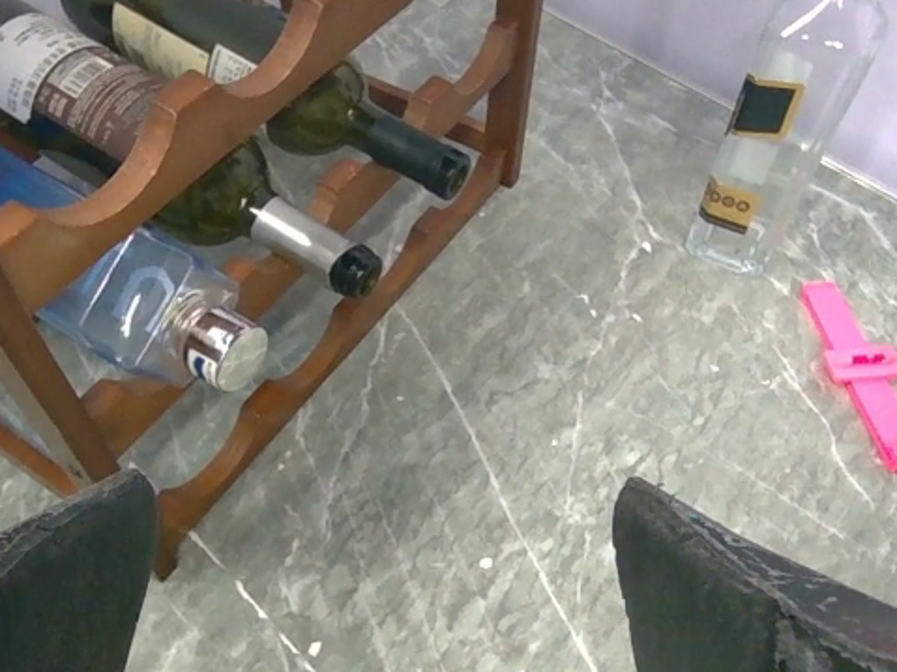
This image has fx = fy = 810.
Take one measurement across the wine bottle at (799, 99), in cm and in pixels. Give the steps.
Physical span ≈ 6.9 cm
Endpoints: (748, 76), (842, 119)
Span in pixels = √((842 − 748)² + (119 − 76)²) = 103 px
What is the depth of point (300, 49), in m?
0.371
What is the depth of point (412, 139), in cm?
47.8
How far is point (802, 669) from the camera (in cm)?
7.6
